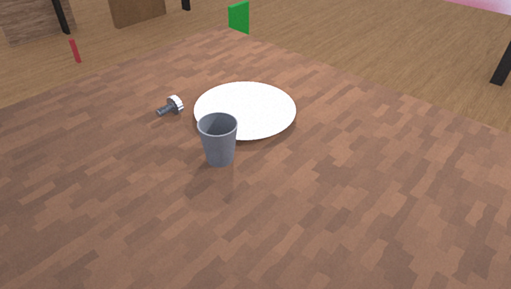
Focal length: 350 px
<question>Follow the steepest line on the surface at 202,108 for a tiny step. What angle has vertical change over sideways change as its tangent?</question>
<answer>21°</answer>
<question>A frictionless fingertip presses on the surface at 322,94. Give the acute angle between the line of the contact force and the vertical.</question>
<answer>0°</answer>
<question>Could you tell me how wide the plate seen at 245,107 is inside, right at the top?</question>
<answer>24.7 centimeters</answer>
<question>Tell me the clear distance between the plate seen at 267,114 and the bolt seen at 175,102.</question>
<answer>2.6 centimeters</answer>
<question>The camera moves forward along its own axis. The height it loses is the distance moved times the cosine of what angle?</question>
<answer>50°</answer>
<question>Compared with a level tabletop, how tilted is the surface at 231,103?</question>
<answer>0°</answer>
